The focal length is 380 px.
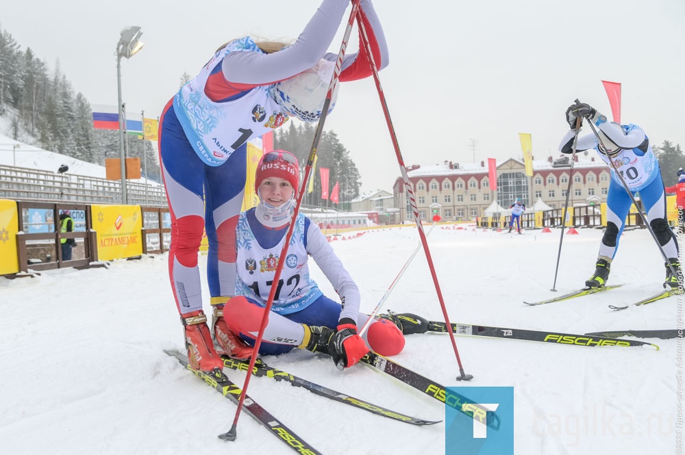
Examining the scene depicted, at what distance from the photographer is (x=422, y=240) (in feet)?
6.17

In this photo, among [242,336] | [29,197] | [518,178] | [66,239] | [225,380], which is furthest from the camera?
[518,178]

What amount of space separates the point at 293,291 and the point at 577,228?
2105 cm

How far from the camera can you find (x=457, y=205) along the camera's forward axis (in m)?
56.1

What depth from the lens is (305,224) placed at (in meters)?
2.34

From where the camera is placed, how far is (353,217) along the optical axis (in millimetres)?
38438

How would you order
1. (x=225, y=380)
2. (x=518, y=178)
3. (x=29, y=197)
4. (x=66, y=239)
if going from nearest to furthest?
(x=225, y=380), (x=66, y=239), (x=29, y=197), (x=518, y=178)

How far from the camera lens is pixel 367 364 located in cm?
193

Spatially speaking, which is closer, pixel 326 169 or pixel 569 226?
pixel 326 169

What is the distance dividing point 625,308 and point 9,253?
7.58 meters

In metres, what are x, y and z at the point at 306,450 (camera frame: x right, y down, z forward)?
(-0.11, 0.70, 1.20)

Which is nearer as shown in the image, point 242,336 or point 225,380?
point 225,380

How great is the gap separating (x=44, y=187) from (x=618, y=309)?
27.5 meters

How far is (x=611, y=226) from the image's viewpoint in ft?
13.2

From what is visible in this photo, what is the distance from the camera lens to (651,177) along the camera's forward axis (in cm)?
367

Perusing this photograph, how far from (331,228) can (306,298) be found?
27362 millimetres

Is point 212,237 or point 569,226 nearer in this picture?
point 212,237

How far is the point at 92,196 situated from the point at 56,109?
3796 centimetres

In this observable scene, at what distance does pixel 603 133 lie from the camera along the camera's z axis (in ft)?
11.1

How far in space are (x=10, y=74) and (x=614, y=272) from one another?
215 ft

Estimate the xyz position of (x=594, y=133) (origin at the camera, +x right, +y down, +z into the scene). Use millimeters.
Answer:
(2233, -838, 3369)

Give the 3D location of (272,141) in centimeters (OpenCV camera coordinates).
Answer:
(-184, -225, 996)

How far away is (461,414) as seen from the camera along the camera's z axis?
140 cm
